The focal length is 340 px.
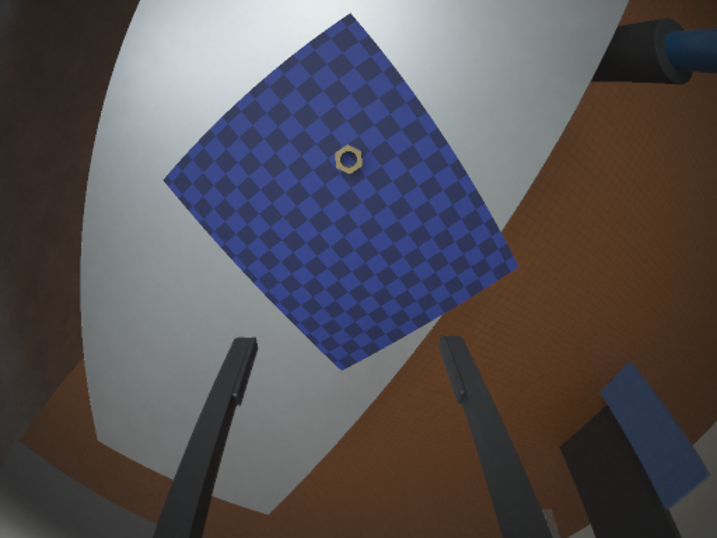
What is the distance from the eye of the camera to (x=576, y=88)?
0.288 metres

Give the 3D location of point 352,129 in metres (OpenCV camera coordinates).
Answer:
(-0.006, -0.140, 0.322)

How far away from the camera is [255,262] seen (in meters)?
0.390

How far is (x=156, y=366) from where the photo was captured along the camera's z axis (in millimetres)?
479

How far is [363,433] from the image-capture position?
1.569 meters

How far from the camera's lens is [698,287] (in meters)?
1.176

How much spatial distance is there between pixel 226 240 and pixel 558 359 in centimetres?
152.2

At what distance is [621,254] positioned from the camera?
1.108m

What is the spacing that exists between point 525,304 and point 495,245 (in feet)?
3.244

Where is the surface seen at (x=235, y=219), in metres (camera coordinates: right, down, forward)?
(-0.139, -0.056, 0.366)

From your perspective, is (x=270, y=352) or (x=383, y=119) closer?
(x=383, y=119)

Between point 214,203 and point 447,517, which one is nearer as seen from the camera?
point 214,203

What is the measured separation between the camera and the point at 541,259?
1.128 metres

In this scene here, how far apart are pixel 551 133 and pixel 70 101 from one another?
74.4 centimetres

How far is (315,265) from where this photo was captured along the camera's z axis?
39.1 centimetres

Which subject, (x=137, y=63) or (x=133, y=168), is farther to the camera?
(x=133, y=168)

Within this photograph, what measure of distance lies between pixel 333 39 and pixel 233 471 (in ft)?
2.590
